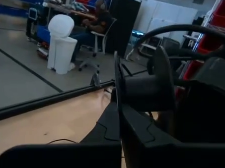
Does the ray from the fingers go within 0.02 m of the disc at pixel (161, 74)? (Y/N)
N
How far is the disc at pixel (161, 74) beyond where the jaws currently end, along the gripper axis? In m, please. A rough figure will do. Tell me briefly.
0.03 m ahead.
